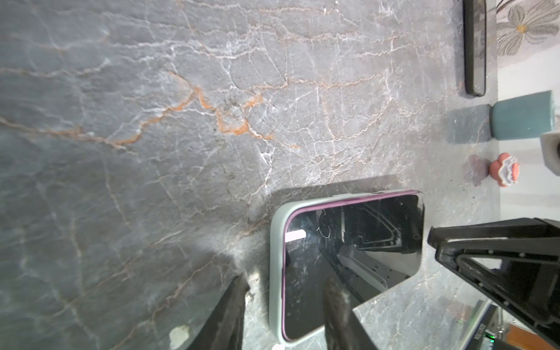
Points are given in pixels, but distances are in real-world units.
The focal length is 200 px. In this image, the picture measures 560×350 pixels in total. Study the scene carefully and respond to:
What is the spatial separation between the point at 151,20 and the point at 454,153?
0.36 m

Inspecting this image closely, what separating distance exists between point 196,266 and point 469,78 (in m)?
0.42

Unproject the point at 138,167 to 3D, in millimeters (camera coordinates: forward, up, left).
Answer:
(82, 3, 57)

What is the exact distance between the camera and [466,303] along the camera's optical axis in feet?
1.02

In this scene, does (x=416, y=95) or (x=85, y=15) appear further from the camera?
(x=416, y=95)

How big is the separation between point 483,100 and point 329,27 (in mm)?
412

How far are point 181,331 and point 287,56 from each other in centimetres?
14.3

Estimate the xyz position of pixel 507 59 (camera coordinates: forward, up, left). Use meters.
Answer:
(0.466, 0.262, -0.553)

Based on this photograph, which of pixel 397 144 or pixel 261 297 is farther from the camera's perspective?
pixel 397 144

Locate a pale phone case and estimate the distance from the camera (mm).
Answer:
(275, 273), 108 mm

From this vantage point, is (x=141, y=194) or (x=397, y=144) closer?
(x=141, y=194)

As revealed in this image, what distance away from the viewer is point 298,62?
12.4cm

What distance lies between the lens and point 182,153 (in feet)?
0.29

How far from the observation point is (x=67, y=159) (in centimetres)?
7.1

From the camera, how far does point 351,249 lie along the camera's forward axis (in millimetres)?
127

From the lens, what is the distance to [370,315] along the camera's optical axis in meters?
0.17

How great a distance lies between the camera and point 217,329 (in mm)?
65

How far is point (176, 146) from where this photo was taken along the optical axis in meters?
0.09
